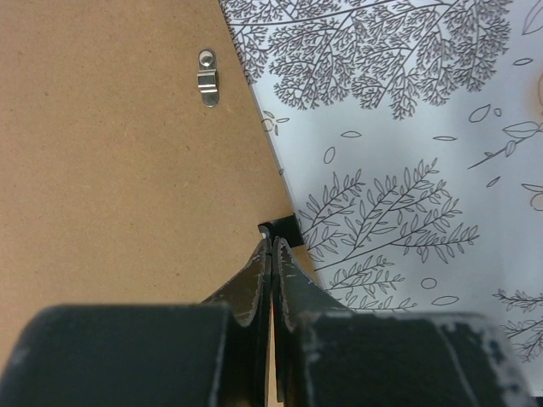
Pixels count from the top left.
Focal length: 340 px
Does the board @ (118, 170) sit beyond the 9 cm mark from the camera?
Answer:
Yes.
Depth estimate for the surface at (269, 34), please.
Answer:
13 cm.
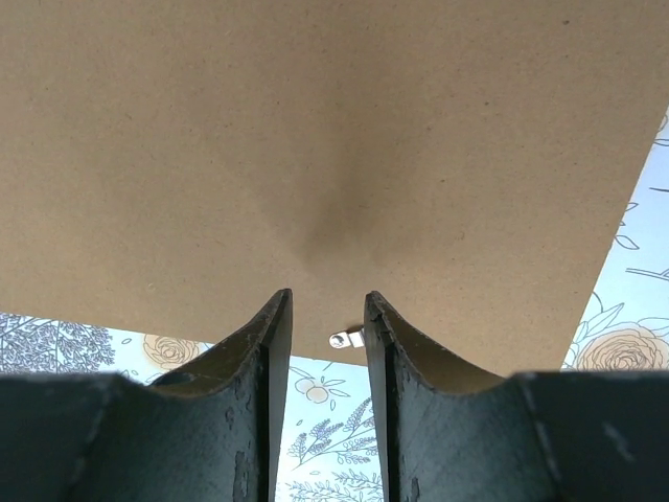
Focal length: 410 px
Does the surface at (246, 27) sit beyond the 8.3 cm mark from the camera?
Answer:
Yes.
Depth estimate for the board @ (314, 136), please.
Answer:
15 cm.
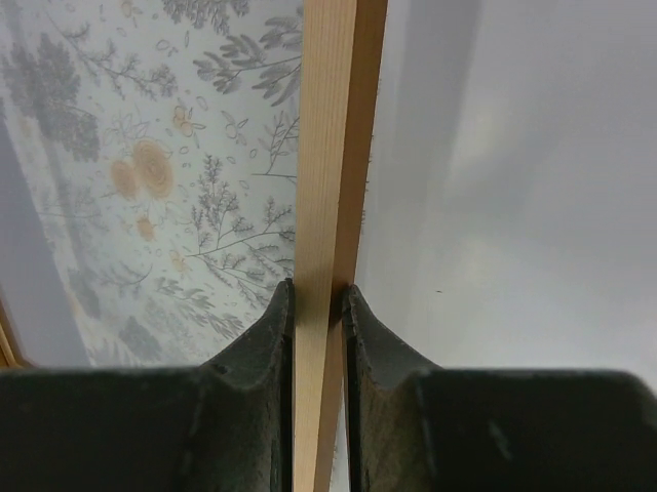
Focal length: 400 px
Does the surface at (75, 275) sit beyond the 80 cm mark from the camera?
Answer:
No.
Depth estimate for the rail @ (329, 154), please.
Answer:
11 cm.
